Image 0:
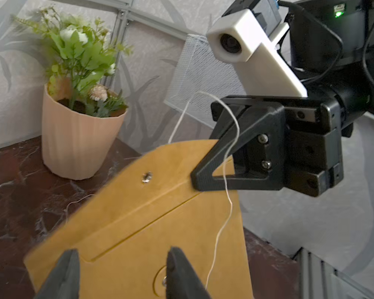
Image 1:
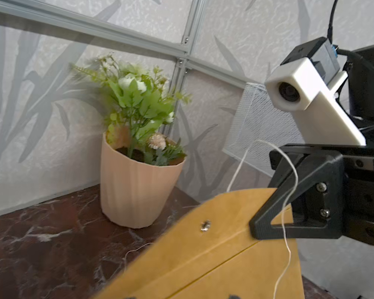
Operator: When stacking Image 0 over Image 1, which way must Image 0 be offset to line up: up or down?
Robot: Down.
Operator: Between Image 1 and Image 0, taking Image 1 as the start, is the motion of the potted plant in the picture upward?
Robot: Yes.
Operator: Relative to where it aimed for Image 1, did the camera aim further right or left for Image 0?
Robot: Right.
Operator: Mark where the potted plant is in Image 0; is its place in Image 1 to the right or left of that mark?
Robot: Right.
